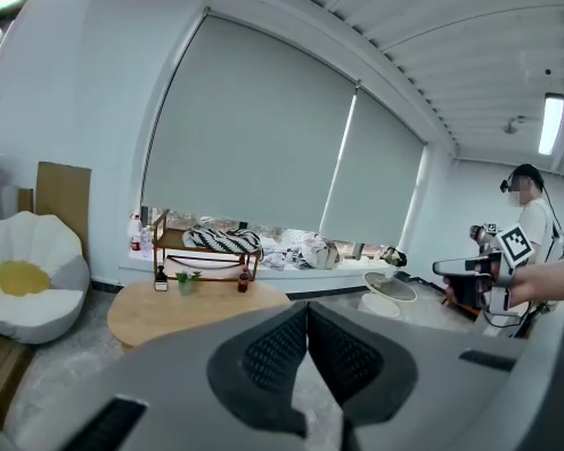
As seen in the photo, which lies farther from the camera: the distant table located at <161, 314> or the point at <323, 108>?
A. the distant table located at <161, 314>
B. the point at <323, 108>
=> B
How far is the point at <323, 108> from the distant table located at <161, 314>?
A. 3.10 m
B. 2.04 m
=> B
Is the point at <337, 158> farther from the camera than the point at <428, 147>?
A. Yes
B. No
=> B
